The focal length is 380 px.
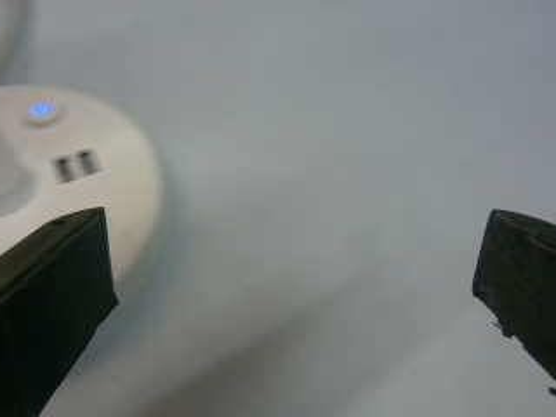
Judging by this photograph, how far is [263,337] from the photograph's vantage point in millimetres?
154

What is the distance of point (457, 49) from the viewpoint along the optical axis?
293 mm

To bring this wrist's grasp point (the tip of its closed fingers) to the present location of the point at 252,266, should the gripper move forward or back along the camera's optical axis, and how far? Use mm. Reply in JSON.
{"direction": "forward", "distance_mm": 56}

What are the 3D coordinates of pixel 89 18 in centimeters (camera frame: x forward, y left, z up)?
(23.8, 12.3, 12.4)

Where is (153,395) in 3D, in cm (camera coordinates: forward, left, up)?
(13.6, 4.6, -6.9)

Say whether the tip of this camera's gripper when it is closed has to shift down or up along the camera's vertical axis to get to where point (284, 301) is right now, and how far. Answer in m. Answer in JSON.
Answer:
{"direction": "down", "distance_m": 0.033}

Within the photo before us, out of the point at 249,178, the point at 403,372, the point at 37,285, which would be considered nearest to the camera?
the point at 37,285

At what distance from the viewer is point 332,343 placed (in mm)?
159

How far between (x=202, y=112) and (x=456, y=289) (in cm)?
16.1

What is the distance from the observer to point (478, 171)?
0.749ft

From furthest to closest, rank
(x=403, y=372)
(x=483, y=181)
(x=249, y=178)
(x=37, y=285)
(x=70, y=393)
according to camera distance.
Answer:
1. (x=483, y=181)
2. (x=249, y=178)
3. (x=403, y=372)
4. (x=70, y=393)
5. (x=37, y=285)

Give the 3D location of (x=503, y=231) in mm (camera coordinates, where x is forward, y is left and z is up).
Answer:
(83, -48, -5)

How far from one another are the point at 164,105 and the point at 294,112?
7.6 centimetres

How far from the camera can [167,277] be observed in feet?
0.524

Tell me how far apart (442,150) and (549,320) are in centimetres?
17.5

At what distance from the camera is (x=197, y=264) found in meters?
0.165

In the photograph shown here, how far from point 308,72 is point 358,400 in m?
0.192

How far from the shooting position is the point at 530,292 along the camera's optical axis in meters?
0.077

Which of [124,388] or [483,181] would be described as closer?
[124,388]

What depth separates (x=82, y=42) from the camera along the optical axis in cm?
22.5

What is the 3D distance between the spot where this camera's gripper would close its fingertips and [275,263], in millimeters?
61

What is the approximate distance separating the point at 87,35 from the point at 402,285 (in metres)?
0.234

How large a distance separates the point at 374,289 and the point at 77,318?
0.133 metres

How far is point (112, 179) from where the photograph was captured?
146mm

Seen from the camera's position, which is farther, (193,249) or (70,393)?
(193,249)

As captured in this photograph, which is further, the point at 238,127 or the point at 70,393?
the point at 238,127

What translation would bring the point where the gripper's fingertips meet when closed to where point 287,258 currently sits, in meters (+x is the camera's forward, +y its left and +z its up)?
(0.061, -0.001, -0.015)
